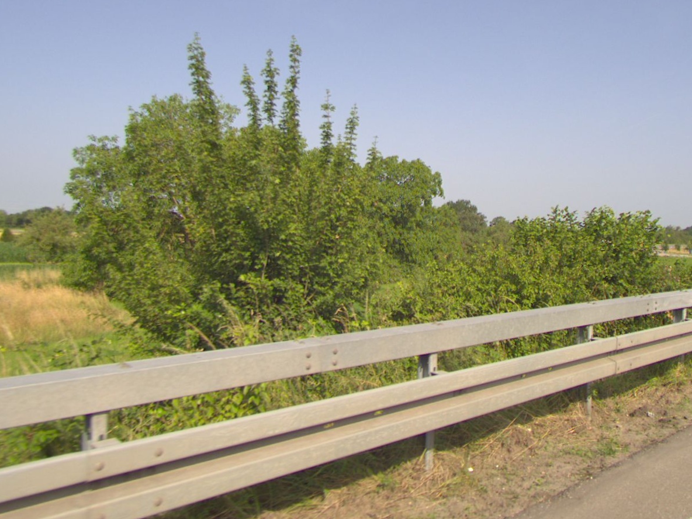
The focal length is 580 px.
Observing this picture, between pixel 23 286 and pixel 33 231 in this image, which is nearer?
pixel 23 286

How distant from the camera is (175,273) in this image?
7.60 m

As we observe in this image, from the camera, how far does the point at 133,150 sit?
1167 inches

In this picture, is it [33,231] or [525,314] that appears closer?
[525,314]

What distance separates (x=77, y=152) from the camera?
3350 cm

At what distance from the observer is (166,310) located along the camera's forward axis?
6771mm

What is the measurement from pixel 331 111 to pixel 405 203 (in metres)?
56.0

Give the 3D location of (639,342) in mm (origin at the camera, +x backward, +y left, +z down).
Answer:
(-12186, -6280, 1699)

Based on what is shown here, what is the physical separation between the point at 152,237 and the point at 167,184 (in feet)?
2.38

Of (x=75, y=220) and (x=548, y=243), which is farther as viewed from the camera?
(x=75, y=220)

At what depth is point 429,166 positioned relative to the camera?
224ft

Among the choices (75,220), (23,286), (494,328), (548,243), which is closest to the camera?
(494,328)

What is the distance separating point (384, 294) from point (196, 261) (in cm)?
285

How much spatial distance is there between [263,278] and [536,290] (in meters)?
5.05

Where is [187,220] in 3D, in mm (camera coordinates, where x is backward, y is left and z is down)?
(-7534, 2019, -485)

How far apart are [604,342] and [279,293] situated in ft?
23.8

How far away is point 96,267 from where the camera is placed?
3599 centimetres

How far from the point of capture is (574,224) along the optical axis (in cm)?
1304

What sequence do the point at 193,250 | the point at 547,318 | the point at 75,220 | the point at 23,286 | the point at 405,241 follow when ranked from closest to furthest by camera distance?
the point at 193,250, the point at 547,318, the point at 75,220, the point at 23,286, the point at 405,241

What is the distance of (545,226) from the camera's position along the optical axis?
12058 mm

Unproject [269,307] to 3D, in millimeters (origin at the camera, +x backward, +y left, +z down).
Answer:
(-6795, 882, 537)

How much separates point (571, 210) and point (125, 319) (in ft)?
32.8

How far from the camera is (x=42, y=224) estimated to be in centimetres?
6762
